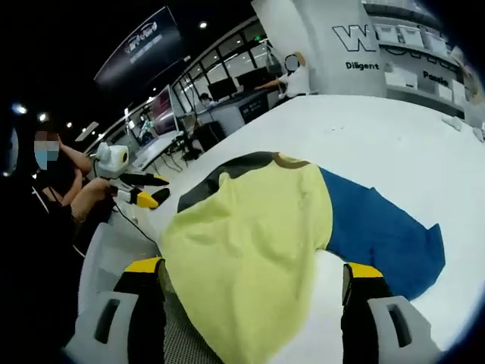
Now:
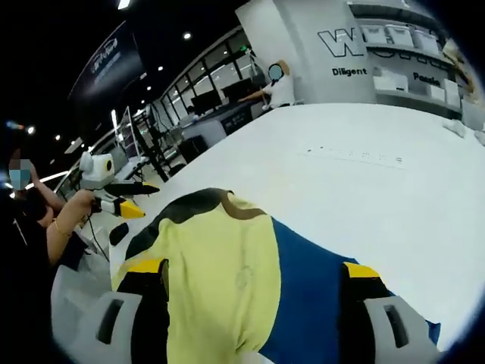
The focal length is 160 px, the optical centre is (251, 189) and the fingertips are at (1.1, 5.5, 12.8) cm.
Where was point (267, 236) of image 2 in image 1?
[315, 176]
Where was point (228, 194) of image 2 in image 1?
[279, 154]
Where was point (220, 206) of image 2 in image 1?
[272, 162]
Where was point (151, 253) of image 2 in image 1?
[213, 199]
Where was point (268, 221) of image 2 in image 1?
[315, 168]
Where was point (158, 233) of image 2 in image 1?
[219, 185]
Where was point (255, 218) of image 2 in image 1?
[304, 167]
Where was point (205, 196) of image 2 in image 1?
[256, 157]
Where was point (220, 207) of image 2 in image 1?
[273, 163]
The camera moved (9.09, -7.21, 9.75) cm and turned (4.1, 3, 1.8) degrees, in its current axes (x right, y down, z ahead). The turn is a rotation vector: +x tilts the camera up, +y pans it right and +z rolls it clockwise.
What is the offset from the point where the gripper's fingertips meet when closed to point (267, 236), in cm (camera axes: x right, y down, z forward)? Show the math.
In image 1: (315, 176)
Lens distortion: small
Corrected for the turn = (315, 176) rotated by (-4.1, -3, -1.8) degrees = (305, 186)
Shift in y = 186 - 236 = -50 px
Pixels from centre = 186 - 189 = -3 px
Depth = (focal length * move down - pixels from centre * move ahead) / shift = (160 * (-7.21) - (-3) * 9.75) / (-50) = (-1153.6 - (-29.25)) / (-50) = -1124.35 / (-50) = 22.5 cm
Right of the camera = (x - centre x) * depth / focal length = (267 - 251) * 22.5 / 160 = 2.2 cm
Down from the camera = (y - centre y) * depth / focal length = (236 - 189) * 22.5 / 160 = 6.6 cm
From the fingertips = (right, down, depth) - fingertips = (2.2, 6.6, 22.5) - (1.1, 5.5, 12.8) = (1.1, 1.1, 9.7) cm
Would the fingertips close on that exact spot? no
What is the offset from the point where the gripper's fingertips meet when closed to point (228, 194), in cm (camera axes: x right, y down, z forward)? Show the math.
In image 1: (279, 154)
Lens distortion: small
Corrected for the turn = (279, 154) rotated by (-4.1, -3, -1.8) degrees = (269, 165)
Shift in x = 269 - 228 = 41 px
Pixels from centre = 269 - 251 = 18 px
Depth = (focal length * move right - pixels from centre * move ahead) / shift = (160 * 9.09 - 18 * 9.75) / 41 = (1454.4 - 175.5) / 41 = 1278.9 / 41 = 31.2 cm
Right of the camera = (x - centre x) * depth / focal length = (228 - 251) * 31.2 / 160 = -4.5 cm
Down from the camera = (y - centre y) * depth / focal length = (194 - 189) * 31.2 / 160 = 1.0 cm
From the fingertips = (right, down, depth) - fingertips = (-4.5, 1.0, 31.2) - (1.1, 5.5, 12.8) = (-5.6, -4.5, 18.4) cm
Would the fingertips close on that exact spot? no
